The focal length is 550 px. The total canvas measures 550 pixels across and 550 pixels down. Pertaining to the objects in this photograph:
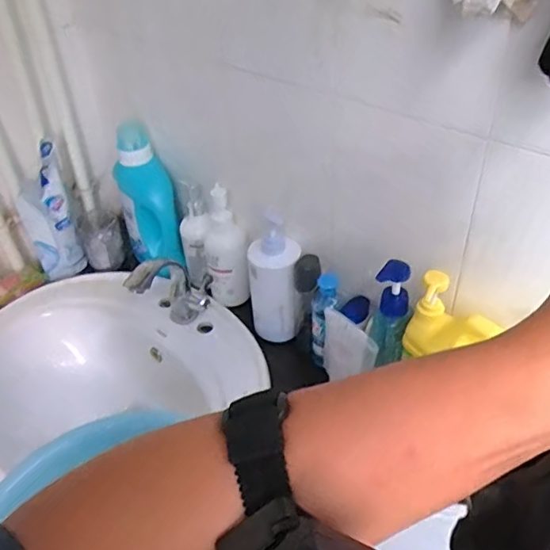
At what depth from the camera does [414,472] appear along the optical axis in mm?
195

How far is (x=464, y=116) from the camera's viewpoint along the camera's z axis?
1.845 feet

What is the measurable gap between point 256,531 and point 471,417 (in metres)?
0.085

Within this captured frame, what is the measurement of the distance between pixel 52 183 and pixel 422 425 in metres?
0.941

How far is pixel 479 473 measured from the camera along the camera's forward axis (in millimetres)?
201

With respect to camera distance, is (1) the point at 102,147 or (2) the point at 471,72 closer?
(2) the point at 471,72

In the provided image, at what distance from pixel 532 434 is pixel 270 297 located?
0.661 meters

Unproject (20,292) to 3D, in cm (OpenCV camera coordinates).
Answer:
(-47.2, 3.2, 101.2)

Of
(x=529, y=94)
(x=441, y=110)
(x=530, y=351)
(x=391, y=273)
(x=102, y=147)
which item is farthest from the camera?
(x=102, y=147)

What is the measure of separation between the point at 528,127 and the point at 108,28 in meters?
0.758

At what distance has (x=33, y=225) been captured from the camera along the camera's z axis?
38.90 inches

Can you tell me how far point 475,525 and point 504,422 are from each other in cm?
8.5

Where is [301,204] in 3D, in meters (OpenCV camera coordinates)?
(0.041, -0.110, 0.846)

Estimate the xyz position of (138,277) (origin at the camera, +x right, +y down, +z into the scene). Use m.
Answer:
(-0.205, 0.004, 0.819)

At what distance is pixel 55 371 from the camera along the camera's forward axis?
0.898 metres

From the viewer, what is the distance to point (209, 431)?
22.1 cm

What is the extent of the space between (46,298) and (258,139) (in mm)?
490

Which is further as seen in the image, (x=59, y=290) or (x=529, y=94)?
(x=59, y=290)

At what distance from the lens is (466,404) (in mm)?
190

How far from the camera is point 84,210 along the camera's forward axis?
110.1cm

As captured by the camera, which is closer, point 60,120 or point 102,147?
point 60,120

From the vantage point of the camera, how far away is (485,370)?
0.192m

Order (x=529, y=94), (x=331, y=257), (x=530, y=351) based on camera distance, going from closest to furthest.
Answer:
(x=530, y=351) → (x=529, y=94) → (x=331, y=257)
